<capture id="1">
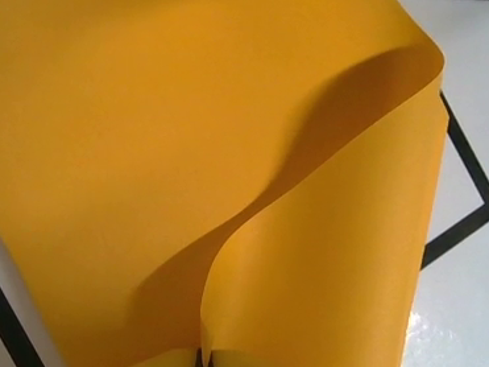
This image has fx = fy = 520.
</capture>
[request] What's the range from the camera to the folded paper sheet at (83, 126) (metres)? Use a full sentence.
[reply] The scene depth at the folded paper sheet at (83, 126) is 0.093 meters.
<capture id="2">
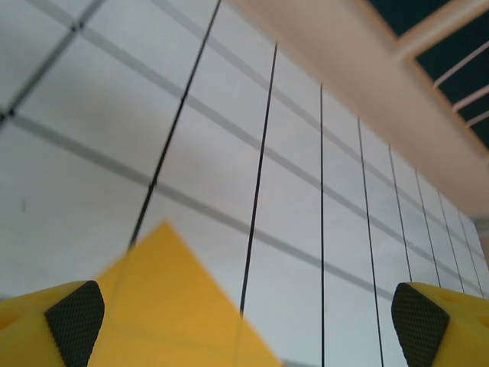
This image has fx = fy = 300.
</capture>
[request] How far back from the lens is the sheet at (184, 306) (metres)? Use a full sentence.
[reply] Measured from the camera, the sheet at (184, 306) is 0.212 meters away.
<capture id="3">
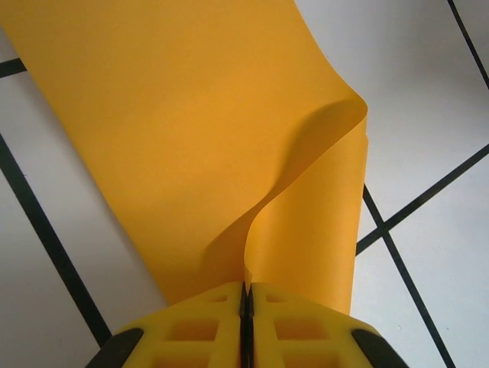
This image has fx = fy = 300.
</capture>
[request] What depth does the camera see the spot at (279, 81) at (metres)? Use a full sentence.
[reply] The distance from the camera to the spot at (279, 81) is 0.108 meters.
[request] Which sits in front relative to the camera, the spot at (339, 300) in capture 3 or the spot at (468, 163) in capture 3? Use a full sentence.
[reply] In the comparison between the spot at (339, 300) in capture 3 and the spot at (468, 163) in capture 3, the closer to the camera is the spot at (339, 300) in capture 3.
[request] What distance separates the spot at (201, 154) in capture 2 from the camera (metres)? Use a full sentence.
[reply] The spot at (201, 154) in capture 2 sits 0.273 meters from the camera.
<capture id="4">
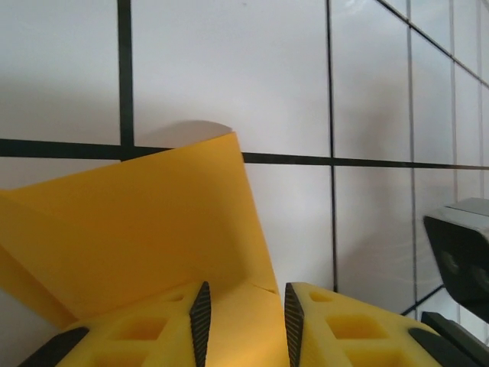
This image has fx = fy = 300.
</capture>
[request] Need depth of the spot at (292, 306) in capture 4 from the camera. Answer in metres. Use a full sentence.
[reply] The spot at (292, 306) in capture 4 sits 0.084 meters from the camera.
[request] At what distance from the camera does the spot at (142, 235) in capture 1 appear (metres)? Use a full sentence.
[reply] The z-distance from the camera to the spot at (142, 235) in capture 1 is 0.095 meters.
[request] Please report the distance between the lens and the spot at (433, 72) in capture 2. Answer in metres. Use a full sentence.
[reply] The spot at (433, 72) in capture 2 lies at roughly 0.484 meters from the camera.
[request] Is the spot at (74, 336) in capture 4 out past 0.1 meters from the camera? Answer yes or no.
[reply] No.
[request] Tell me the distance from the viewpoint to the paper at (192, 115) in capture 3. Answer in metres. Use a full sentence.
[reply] The depth of the paper at (192, 115) in capture 3 is 0.096 meters.
